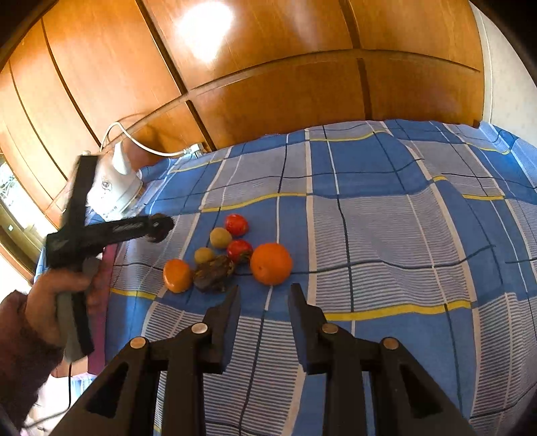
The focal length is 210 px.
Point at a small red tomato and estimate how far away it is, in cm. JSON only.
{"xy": [239, 250], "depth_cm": 21.2}
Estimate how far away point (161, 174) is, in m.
0.485
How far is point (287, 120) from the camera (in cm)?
40.6
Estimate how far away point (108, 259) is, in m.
0.293
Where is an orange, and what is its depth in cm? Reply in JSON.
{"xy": [271, 262], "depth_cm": 17.7}
